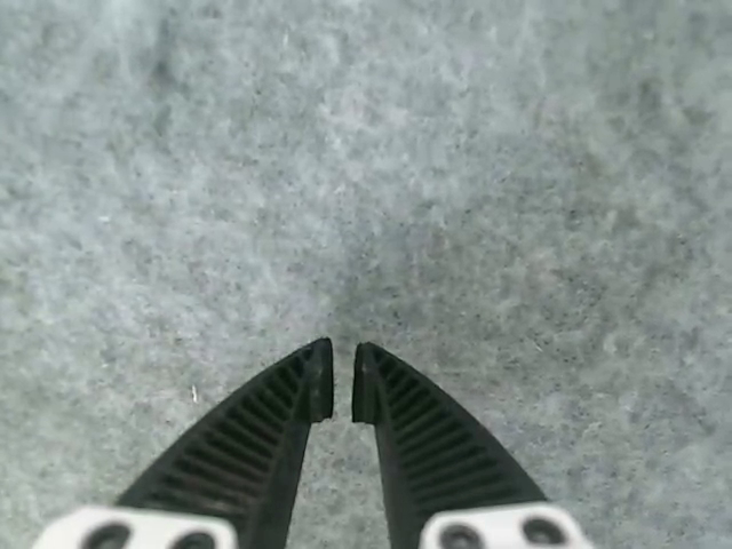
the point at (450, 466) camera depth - 87 millimeters
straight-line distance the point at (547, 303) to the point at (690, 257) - 38 millimeters
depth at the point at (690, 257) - 132 millimeters
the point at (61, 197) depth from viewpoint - 120 millimeters
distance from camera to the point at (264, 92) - 117 millimeters
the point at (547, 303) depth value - 133 millimeters
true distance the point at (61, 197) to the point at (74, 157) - 10 millimeters
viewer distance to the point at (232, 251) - 125 millimeters
